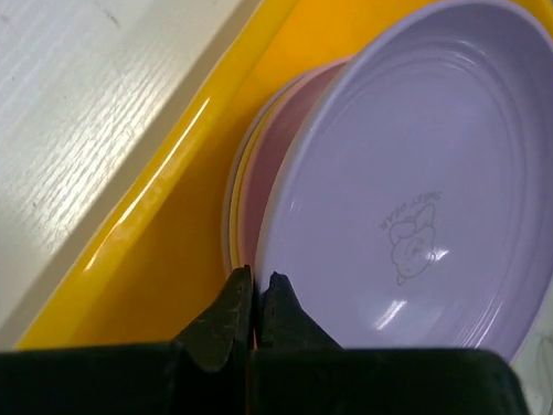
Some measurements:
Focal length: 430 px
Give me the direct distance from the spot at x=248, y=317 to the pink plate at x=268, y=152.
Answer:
~0.095 m.
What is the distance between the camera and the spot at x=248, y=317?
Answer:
~0.104 m.
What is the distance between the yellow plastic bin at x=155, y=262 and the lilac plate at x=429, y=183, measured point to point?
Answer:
~0.134 m.
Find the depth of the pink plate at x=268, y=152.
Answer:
~0.185 m.
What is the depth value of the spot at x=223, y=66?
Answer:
~0.172 m.
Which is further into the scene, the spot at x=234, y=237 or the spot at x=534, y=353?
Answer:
The spot at x=534, y=353.
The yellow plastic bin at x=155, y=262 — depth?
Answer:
~0.208 m.
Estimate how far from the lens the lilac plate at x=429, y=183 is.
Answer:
~0.195 m.
